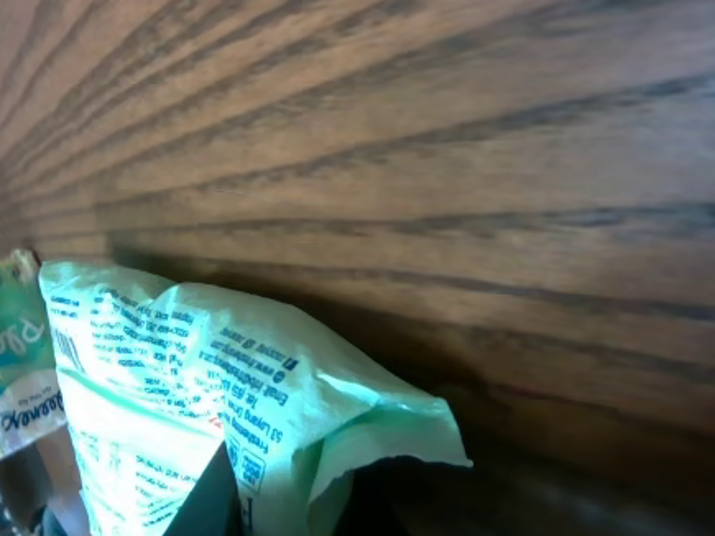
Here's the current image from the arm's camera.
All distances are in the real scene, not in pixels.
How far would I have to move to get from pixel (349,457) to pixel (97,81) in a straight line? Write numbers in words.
ten centimetres

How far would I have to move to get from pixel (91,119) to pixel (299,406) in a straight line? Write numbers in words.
ten centimetres

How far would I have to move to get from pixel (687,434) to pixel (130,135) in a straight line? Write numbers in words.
eleven centimetres

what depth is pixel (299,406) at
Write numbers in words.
seven centimetres

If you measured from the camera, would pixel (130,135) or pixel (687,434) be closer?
pixel (687,434)

